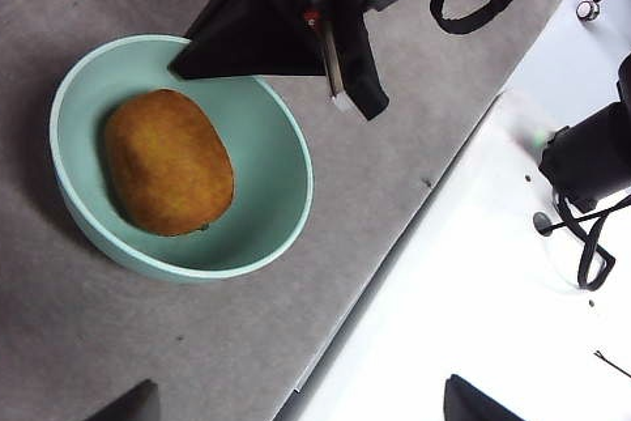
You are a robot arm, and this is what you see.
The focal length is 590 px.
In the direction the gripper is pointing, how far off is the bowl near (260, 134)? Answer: about 206mm
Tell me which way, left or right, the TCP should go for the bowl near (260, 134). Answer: left
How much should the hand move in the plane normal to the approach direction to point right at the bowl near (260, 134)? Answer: left: 24mm; up: 20mm
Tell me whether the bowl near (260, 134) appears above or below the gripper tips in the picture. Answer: above
